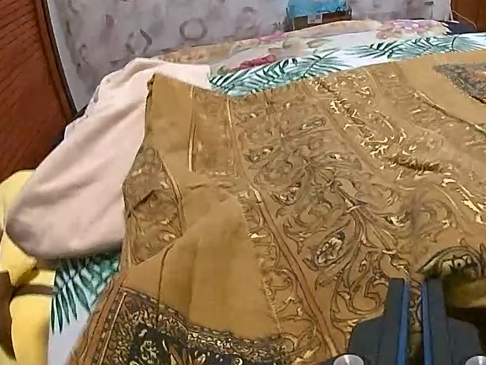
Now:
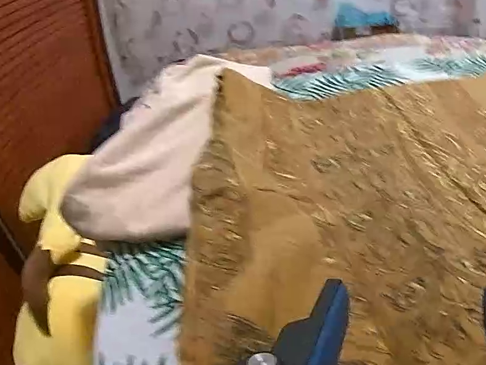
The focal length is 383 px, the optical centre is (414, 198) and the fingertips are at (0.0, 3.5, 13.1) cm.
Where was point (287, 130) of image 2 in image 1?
[222, 126]
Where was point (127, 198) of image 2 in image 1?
[67, 214]
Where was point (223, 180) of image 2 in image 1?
[155, 184]
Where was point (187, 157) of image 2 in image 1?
[122, 166]
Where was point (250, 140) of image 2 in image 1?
[181, 143]
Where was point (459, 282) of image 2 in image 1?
[383, 233]
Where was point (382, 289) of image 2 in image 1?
[303, 253]
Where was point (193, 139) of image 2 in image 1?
[128, 147]
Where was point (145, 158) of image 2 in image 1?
[82, 171]
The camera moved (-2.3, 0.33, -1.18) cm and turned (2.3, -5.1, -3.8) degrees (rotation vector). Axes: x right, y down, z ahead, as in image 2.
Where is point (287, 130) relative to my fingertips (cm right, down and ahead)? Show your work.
Same point in image 1: (222, 126)
Lens distortion: too large to triangulate
Depth by eye ≈ 31.5 cm
Right of the camera ≈ -11.0 cm
Down from the camera ≈ -5.9 cm
Offset = (right, down, depth) - fingertips = (-11.0, -5.9, 31.5) - (0.0, 3.5, 13.1) = (-11.0, -9.4, 18.4) cm
Would closing now pinch that exact spot? no
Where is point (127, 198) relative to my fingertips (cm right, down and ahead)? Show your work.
Same point in image 1: (67, 214)
Lens distortion: too large to triangulate
Depth by eye ≈ 22.7 cm
Right of the camera ≈ -21.5 cm
Down from the camera ≈ 0.0 cm
Offset = (right, down, depth) - fingertips = (-21.5, 0.0, 22.7) - (0.0, 3.5, 13.1) = (-21.5, -3.5, 9.6) cm
Would closing now pinch that exact spot? no
